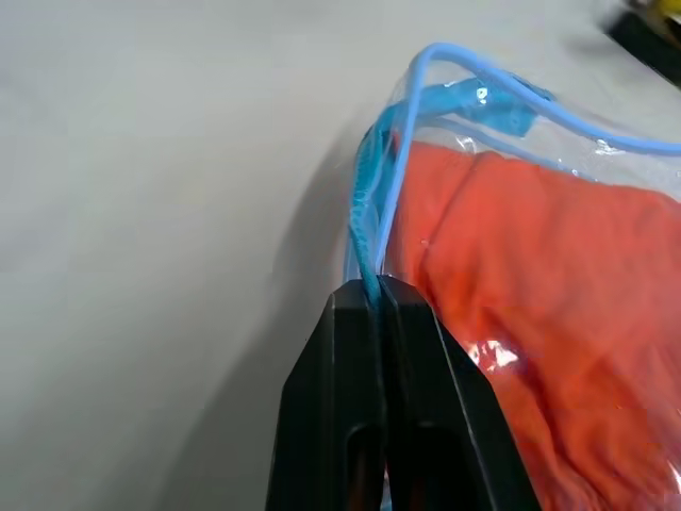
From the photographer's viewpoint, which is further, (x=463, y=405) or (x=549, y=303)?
(x=549, y=303)

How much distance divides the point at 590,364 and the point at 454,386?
0.09 m

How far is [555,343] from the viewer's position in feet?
0.43

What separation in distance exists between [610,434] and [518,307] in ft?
0.14

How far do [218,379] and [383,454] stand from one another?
8.0 centimetres

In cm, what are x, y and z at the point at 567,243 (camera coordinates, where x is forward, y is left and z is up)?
(15.5, -8.6, 0.4)

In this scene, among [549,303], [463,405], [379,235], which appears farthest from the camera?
[549,303]

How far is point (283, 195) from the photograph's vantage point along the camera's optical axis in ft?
0.57

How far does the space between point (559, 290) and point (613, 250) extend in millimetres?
39

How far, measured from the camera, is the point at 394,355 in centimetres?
6.8

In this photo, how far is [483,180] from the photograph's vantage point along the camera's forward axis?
0.511 ft

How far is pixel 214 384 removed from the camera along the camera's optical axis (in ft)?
0.41

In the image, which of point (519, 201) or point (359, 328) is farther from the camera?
point (519, 201)

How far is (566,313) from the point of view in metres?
0.14

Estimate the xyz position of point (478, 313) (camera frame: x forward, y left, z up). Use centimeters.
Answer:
(12.9, -4.4, -1.8)

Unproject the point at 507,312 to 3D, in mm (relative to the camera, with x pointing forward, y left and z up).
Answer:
(131, -53, -18)

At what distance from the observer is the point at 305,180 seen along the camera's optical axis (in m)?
0.18

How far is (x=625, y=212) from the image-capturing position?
171 millimetres

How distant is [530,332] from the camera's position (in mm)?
129

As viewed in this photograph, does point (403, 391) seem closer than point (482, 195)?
Yes

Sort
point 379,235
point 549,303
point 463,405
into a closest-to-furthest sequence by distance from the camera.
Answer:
point 463,405 → point 379,235 → point 549,303

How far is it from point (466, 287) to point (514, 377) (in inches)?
1.17
